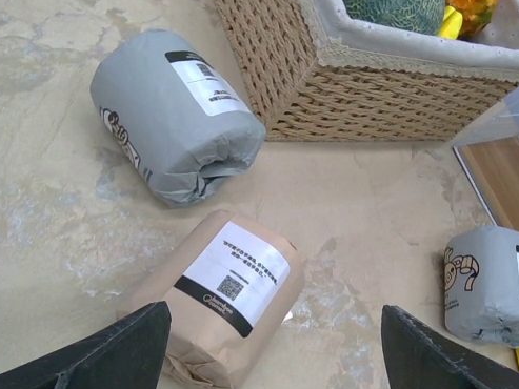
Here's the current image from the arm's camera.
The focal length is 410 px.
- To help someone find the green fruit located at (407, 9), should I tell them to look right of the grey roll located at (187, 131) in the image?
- yes
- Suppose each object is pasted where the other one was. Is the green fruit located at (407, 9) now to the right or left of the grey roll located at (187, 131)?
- left
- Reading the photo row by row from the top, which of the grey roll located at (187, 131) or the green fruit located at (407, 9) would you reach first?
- the green fruit
